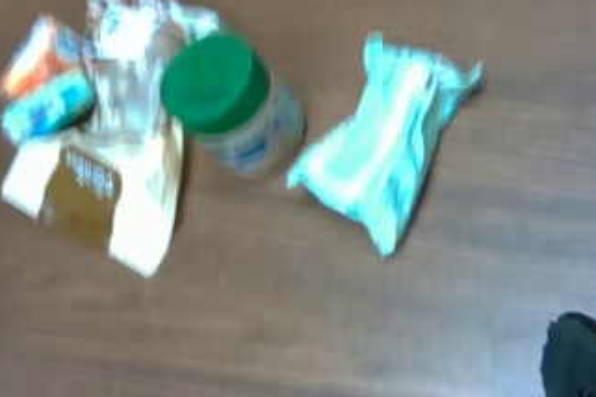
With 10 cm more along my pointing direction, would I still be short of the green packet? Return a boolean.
true
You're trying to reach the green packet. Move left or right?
right
